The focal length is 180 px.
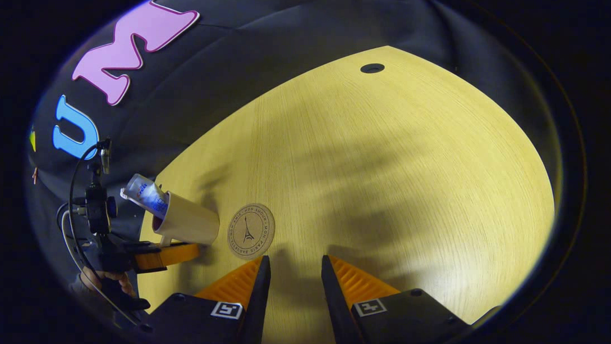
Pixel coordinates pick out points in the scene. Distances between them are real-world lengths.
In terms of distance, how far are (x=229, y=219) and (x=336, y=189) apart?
186 mm

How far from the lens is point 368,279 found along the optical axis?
0.097 m

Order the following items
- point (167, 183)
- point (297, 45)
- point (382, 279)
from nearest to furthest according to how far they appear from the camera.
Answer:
point (382, 279), point (297, 45), point (167, 183)

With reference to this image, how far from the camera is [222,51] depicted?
0.297 m

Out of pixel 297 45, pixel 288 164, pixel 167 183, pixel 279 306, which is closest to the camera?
pixel 279 306

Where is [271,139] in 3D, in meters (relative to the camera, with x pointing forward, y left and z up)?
(0.328, 0.063, 0.070)

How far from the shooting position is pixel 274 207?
24.0cm

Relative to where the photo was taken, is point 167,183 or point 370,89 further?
point 167,183

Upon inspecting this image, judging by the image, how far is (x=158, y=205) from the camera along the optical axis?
20.0cm

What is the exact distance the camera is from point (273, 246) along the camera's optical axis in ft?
0.674

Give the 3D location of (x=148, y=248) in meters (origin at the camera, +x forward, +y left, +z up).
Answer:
(0.162, 0.225, -0.124)

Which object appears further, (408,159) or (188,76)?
(188,76)

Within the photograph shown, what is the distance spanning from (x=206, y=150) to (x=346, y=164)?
40.6 centimetres

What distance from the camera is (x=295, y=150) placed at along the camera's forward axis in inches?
11.04

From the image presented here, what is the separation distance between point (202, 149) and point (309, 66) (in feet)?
1.351

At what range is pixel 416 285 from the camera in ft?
0.365

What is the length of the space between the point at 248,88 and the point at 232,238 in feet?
1.392

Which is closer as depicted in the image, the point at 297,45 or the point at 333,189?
the point at 333,189

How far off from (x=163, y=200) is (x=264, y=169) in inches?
6.93

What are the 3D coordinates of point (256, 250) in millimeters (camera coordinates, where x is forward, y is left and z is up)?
(212, 64, -118)

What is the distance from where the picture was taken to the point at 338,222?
0.614 ft

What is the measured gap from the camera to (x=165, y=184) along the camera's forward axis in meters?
0.523

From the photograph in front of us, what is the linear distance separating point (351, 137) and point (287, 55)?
32.1 centimetres
